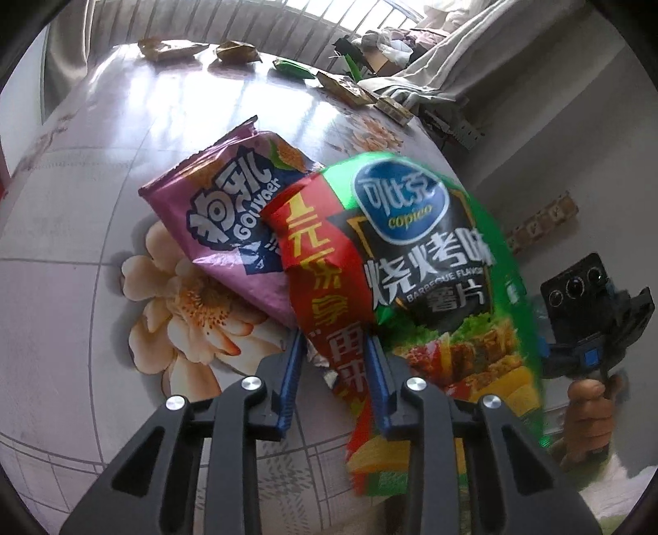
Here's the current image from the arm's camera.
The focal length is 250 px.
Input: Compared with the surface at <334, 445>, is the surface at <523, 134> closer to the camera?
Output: No
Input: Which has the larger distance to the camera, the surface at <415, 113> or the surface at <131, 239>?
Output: The surface at <415, 113>
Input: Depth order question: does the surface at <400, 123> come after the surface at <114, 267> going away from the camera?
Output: Yes
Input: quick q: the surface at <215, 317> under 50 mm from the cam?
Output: No
